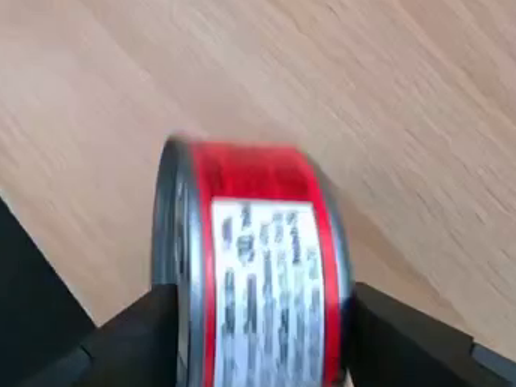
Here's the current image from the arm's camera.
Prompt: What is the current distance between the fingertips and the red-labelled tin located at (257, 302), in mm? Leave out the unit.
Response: 16

